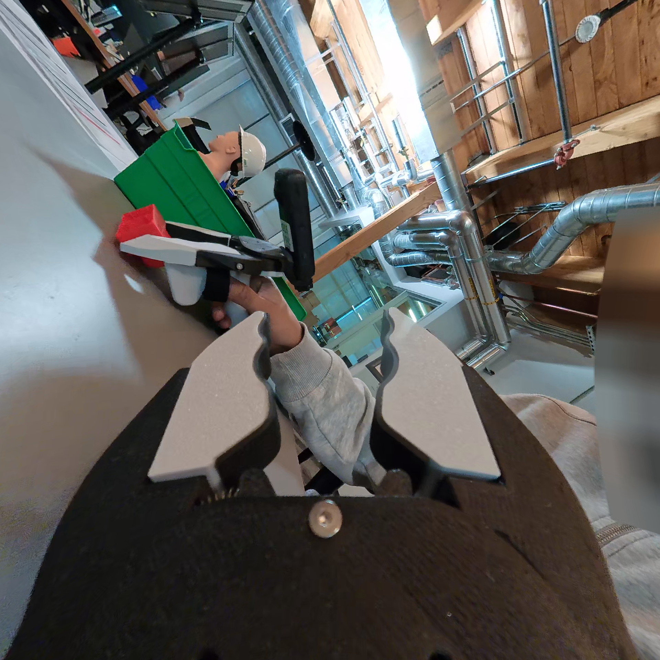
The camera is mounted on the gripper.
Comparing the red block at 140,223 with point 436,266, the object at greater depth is point 436,266.
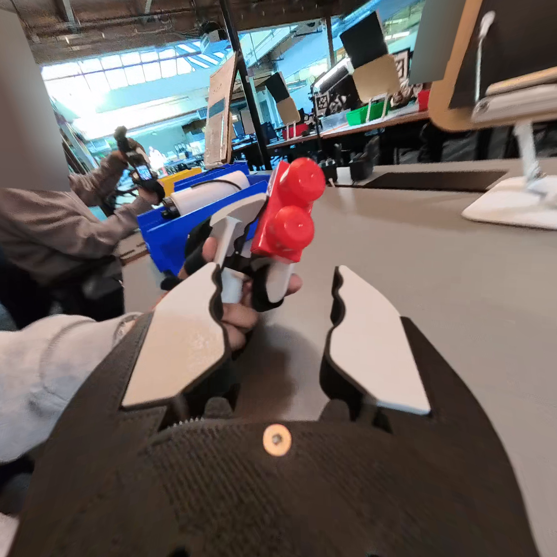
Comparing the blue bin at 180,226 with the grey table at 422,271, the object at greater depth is the blue bin.
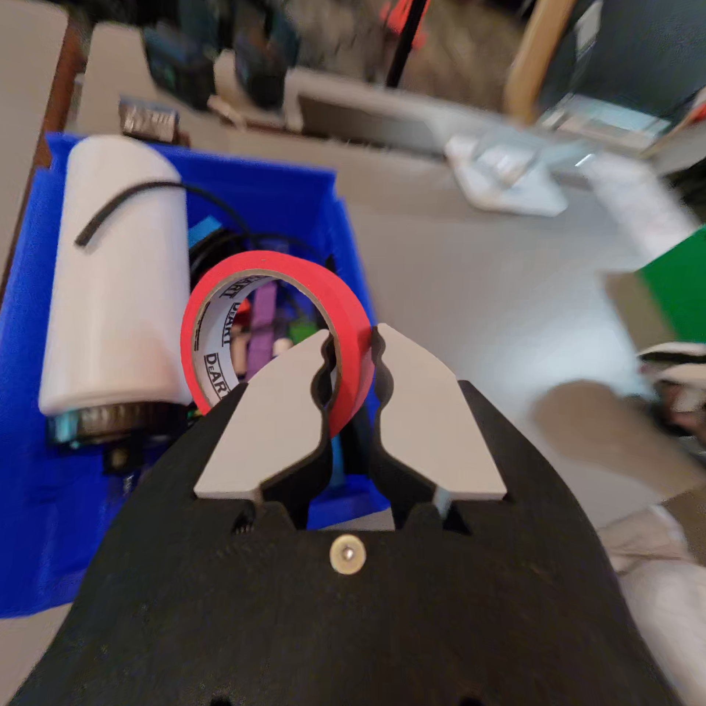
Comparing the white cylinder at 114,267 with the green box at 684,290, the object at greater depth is the green box.
